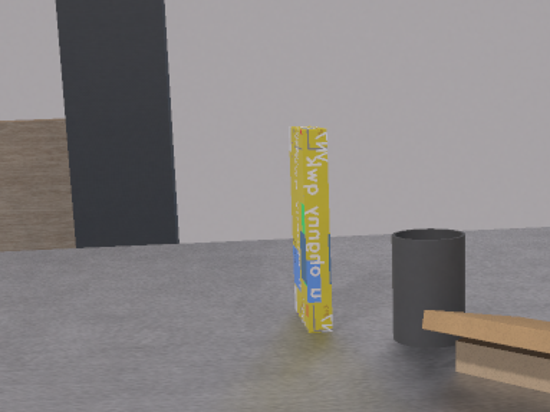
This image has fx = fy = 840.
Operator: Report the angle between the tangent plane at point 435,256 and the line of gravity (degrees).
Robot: 0
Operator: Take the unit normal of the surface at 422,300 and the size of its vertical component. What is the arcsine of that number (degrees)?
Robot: 0
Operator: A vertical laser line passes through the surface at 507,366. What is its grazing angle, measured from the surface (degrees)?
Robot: 0
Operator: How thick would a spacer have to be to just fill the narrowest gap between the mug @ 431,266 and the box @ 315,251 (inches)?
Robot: 2.7
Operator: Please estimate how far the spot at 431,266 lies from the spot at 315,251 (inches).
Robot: 5.3
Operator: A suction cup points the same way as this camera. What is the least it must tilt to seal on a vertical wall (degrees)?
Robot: 7
